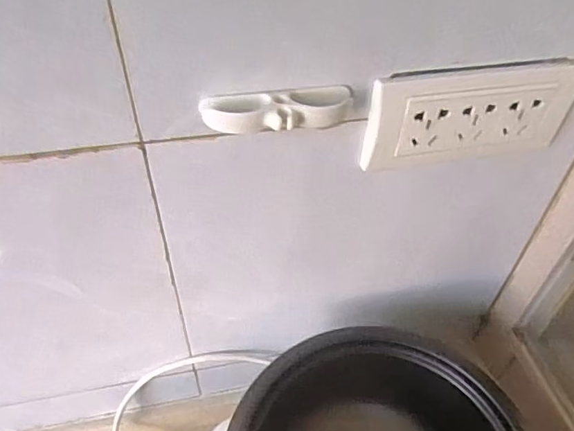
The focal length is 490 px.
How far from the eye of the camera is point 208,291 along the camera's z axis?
428 mm

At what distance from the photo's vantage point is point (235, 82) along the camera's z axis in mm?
290

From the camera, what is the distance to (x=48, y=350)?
45.4 cm

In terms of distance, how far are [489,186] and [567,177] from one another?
0.065 metres

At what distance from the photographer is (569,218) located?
0.429m

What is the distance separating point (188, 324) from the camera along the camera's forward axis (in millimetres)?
458

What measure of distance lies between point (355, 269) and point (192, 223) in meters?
0.171

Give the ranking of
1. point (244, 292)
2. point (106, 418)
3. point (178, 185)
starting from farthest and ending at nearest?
point (106, 418), point (244, 292), point (178, 185)

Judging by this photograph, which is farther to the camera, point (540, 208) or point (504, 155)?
point (540, 208)

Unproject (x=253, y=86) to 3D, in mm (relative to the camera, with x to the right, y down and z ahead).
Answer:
(-20, -76, 293)

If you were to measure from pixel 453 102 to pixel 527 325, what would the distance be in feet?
1.010

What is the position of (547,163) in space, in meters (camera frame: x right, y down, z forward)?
(0.220, -0.044, 0.416)

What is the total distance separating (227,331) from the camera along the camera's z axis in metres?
0.476

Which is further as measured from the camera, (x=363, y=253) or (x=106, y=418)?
(x=106, y=418)

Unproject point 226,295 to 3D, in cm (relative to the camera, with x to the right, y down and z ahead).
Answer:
(-5.3, 7.1, 43.7)

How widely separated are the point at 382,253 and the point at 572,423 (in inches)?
9.62

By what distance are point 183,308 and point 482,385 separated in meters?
0.264

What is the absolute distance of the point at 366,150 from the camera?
1.126 ft

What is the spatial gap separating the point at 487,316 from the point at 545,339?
0.231ft

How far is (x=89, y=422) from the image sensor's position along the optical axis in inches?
21.90

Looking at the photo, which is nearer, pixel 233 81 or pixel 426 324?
pixel 233 81

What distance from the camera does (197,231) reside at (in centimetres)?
37.1

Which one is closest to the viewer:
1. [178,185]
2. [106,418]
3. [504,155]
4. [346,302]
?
[178,185]
